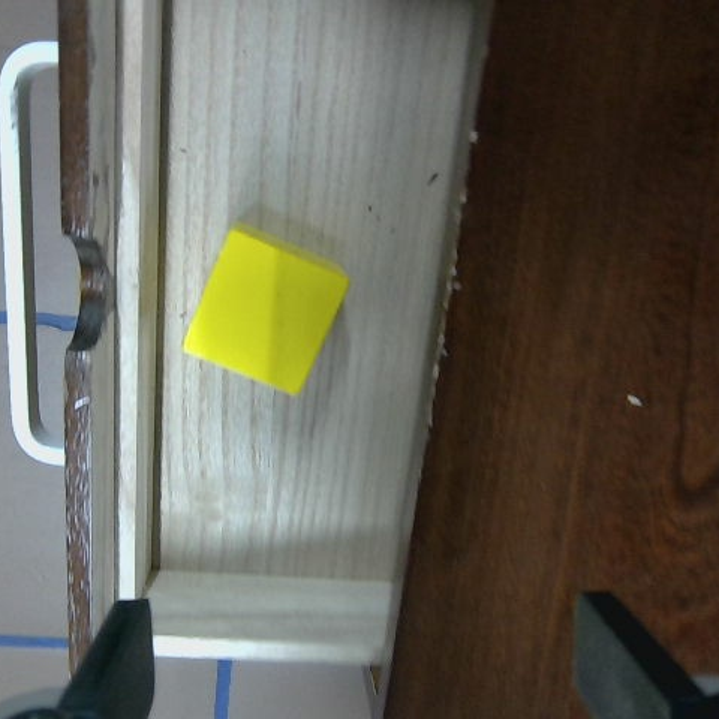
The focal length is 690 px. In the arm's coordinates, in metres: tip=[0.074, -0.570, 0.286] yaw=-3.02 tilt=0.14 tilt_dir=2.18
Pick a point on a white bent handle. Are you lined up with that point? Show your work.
White bent handle: pixel (33, 59)
Going straight down, the gripper lands at: (310, 404)
Gap right in the image ~ -0.098 m
Gap up in the image ~ 0.143 m
Image right, in the arm's axes = (cos(yaw), sin(yaw)) = (cos(-3.02), sin(-3.02)) = (-0.993, -0.121)
Image up, in the arm's axes = (-sin(yaw), cos(yaw)) = (0.121, -0.993)
Move = gap right * image right + gap up * image up = -0.098 * (-0.993, -0.121) + 0.143 * (0.121, -0.993) = (0.115, -0.130) m
New position = tip + move = (0.074, -0.570) + (0.115, -0.130) = (0.189, -0.700) m
Length of the move = sqrt(0.115**2 + (-0.130)**2) = 0.174 m
Lined up (within 0.02 m)? 0.174 >= 0.02, so no
